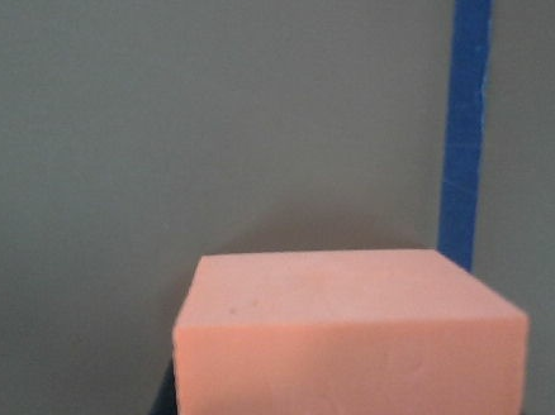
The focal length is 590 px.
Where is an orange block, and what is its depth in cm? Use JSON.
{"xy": [350, 381], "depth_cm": 10.3}
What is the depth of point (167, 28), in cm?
14.6
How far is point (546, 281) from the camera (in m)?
0.164
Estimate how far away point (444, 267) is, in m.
0.144
